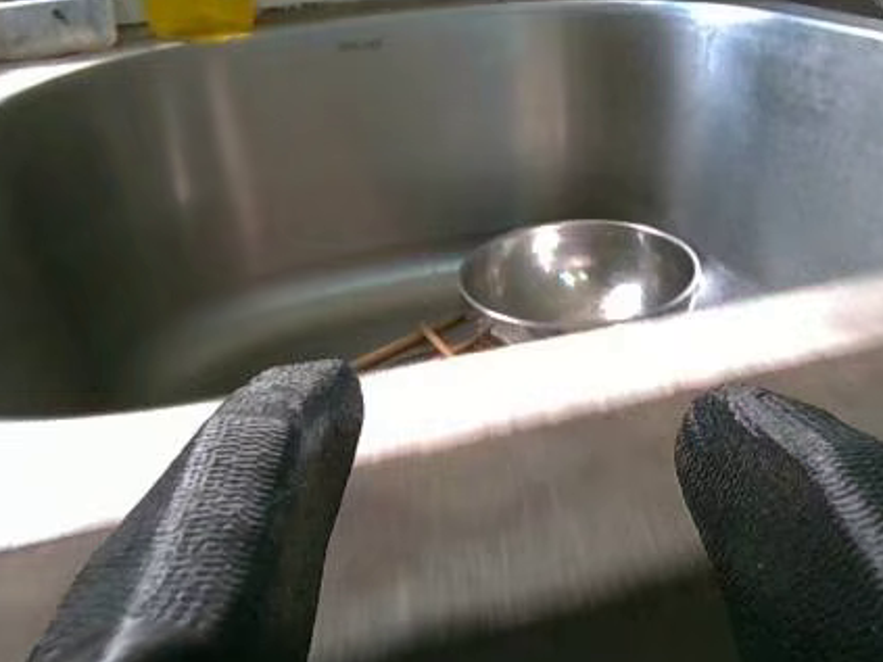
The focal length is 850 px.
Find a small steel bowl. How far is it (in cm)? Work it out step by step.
Pixel: (552, 278)
Edges: (464, 294), (694, 254)
Size in the image = √((694 - 464)² + (294 - 254)²) = 233 px
True size ≈ 14.5 cm
Depth = focal length × true size / size in the image = 850 × 14.5 / 233 = 52.9 cm
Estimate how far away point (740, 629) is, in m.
0.090
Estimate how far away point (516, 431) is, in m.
0.140
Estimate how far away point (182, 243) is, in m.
0.544
